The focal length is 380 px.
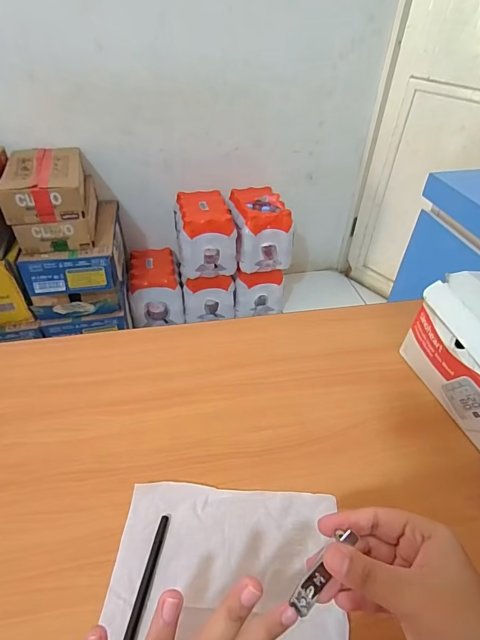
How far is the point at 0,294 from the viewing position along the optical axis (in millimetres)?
1167

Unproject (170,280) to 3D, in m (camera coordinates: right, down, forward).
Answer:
(-0.266, -0.152, 1.450)

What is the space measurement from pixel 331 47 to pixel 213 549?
1.654 meters

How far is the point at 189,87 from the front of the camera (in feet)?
4.540

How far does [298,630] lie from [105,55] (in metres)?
1.603

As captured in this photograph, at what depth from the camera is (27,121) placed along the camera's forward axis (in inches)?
51.40

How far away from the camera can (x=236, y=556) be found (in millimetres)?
316

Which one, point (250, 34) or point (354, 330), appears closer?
point (354, 330)

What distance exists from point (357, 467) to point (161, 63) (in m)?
1.480

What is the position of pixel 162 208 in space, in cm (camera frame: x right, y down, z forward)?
(-32.2, -46.5, 156.5)

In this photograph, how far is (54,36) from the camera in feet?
4.025

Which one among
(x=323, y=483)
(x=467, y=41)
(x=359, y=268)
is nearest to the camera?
(x=323, y=483)

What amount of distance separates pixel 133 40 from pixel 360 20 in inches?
32.01

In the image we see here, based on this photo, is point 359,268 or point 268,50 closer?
point 268,50

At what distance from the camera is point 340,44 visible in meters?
1.396

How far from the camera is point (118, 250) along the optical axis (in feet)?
4.514

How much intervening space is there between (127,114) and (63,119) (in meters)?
0.222

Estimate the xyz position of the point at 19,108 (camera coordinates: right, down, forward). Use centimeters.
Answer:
(-74.8, -71.8, 127.9)

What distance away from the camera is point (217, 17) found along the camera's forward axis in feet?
4.246

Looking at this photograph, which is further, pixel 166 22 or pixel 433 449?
pixel 166 22

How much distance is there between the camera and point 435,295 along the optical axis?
1.361 feet

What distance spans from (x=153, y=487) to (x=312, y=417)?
18.3cm

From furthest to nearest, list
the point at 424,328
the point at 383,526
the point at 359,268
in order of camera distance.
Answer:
the point at 359,268 > the point at 424,328 > the point at 383,526
